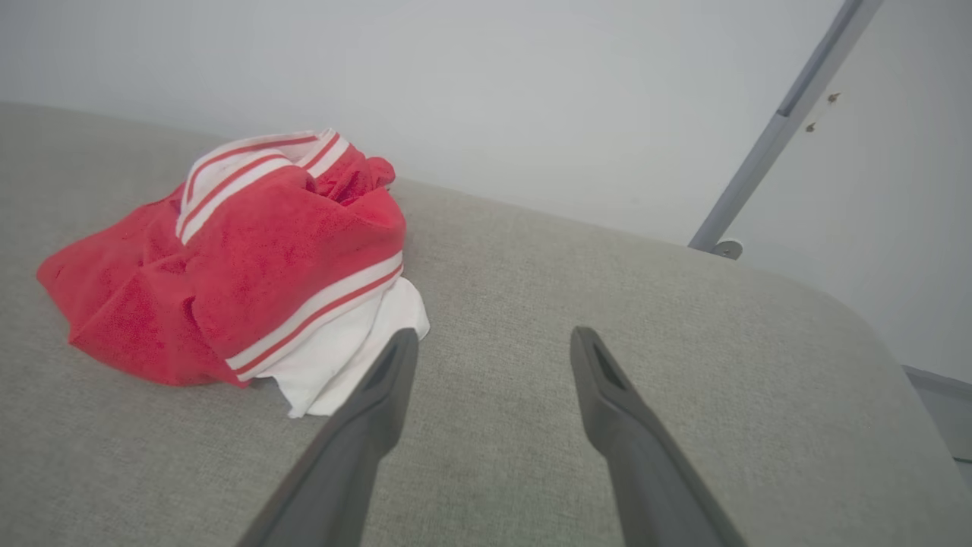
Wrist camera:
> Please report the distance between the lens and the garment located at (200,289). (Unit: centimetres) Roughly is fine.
Depth: 18cm.
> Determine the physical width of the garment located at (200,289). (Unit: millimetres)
121mm or so.
